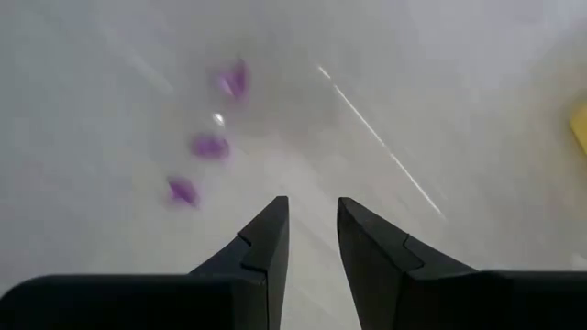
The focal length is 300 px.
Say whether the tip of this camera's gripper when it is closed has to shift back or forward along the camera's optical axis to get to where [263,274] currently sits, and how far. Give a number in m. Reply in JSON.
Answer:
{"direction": "back", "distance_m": 0.051}

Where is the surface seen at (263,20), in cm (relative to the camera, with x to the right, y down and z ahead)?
(-1.7, -8.4, 17.3)

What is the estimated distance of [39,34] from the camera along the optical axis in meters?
0.16

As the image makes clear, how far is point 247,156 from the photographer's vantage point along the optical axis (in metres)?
0.20

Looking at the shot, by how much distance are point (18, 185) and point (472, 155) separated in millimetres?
305

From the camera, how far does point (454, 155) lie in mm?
218

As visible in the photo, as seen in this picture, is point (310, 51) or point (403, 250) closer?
point (403, 250)

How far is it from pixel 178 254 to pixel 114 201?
0.184 ft

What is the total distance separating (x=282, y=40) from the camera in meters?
0.18

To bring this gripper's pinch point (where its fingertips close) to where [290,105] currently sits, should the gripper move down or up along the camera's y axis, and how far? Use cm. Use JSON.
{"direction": "up", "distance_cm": 5.6}

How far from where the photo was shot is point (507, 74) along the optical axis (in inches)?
8.02

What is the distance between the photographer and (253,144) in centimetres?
19.5

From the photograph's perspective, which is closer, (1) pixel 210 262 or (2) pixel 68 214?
(1) pixel 210 262

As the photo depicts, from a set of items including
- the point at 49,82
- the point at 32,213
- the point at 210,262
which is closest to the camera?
the point at 210,262

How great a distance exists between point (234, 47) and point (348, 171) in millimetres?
109

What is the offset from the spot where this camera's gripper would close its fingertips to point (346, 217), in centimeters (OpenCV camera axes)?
(0.6, -0.2, -1.5)

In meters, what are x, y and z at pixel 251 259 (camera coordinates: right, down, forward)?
(-0.009, 0.020, 0.063)

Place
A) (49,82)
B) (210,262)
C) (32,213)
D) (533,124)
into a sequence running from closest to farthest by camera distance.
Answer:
(210,262) < (49,82) < (32,213) < (533,124)

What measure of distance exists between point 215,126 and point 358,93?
9.4cm

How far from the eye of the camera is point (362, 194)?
0.713 ft

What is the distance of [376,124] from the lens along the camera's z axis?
20.2 cm

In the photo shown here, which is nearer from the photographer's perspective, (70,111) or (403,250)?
(403,250)

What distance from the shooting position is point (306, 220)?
0.22 metres

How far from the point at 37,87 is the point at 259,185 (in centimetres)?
14.0

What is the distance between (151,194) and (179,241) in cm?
3.9

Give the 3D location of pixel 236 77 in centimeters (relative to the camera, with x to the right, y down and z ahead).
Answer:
(-3.4, -5.3, 18.0)

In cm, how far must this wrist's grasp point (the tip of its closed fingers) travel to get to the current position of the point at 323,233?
11.9
